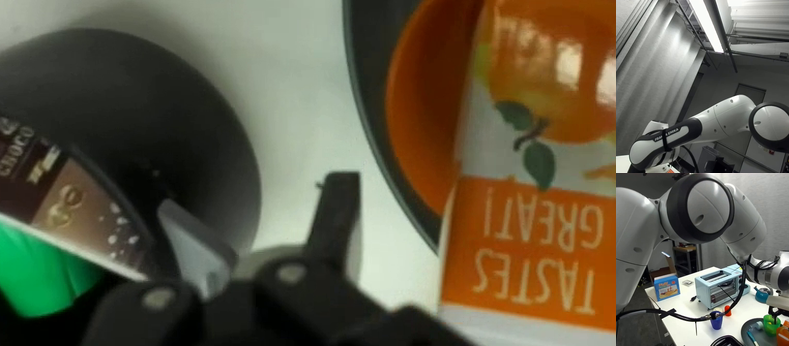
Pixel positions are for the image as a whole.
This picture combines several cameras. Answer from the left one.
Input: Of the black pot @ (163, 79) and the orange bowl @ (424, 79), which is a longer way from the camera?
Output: the black pot
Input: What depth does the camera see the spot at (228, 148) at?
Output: 245 mm
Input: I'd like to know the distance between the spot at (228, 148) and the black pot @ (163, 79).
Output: 29 mm
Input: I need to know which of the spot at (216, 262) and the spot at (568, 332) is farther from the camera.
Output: the spot at (216, 262)
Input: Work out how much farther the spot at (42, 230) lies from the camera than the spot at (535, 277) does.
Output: 93 mm
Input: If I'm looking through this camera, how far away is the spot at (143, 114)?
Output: 221 mm
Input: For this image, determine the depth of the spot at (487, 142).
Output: 149 mm
